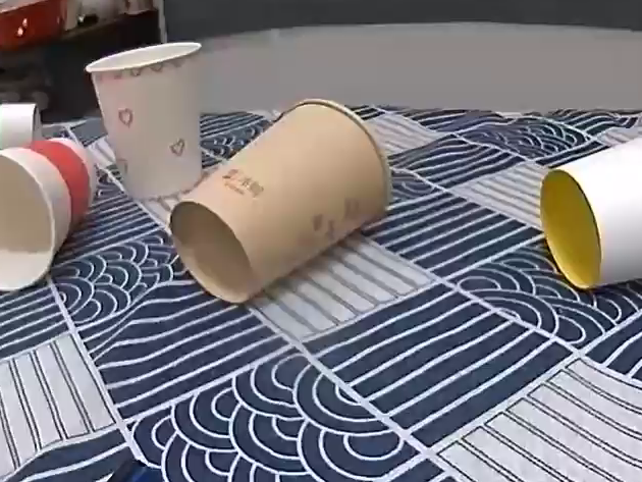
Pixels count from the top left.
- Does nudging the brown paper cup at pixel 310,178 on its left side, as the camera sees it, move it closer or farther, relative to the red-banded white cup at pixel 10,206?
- farther
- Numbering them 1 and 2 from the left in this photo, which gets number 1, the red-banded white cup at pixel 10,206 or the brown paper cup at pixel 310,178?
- the red-banded white cup
